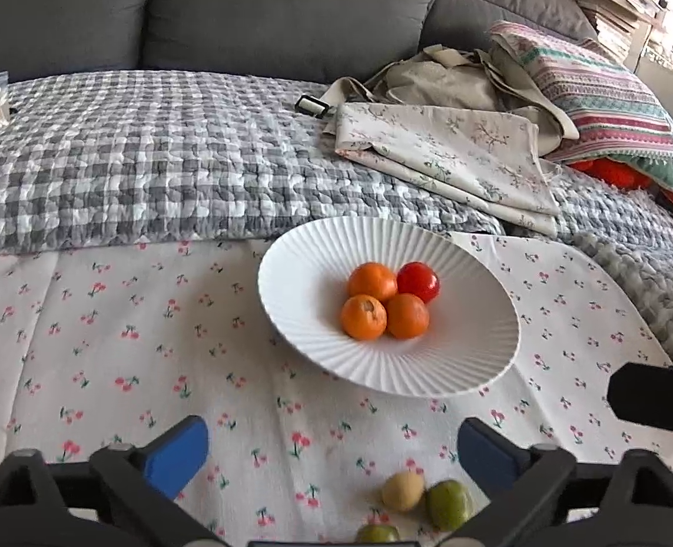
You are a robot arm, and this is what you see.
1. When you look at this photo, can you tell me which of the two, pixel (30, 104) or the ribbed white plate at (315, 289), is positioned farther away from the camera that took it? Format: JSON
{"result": "pixel (30, 104)"}
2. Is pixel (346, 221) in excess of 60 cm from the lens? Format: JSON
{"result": false}
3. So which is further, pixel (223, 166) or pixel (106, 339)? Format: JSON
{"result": "pixel (223, 166)"}
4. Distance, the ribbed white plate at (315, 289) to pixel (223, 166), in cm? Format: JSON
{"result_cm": 17.5}
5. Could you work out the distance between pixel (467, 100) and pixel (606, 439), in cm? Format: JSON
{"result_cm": 57.2}
